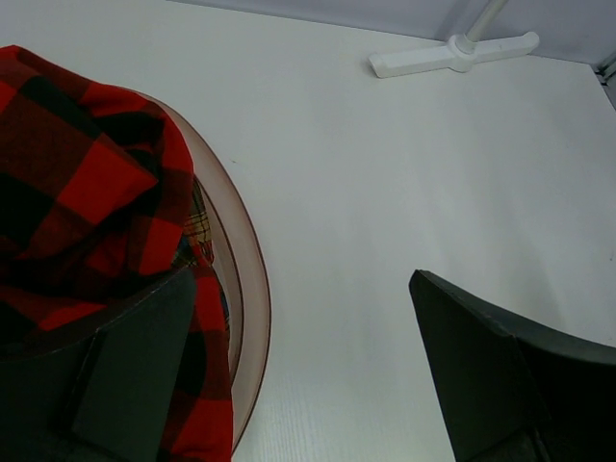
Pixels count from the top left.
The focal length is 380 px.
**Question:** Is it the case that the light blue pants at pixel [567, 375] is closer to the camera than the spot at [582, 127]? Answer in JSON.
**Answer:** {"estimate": null}

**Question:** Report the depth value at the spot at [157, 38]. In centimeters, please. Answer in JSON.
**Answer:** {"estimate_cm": 51.0}

